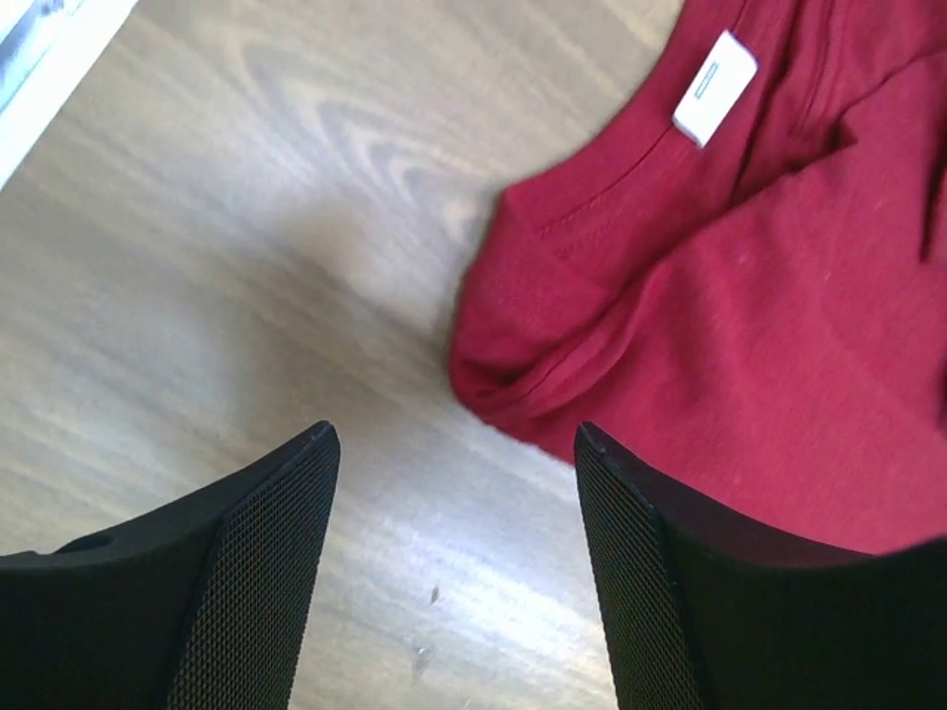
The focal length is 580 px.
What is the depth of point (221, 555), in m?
0.083
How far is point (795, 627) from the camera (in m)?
0.050
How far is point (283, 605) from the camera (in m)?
0.108
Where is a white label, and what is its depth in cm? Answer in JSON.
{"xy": [716, 88], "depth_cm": 17.8}
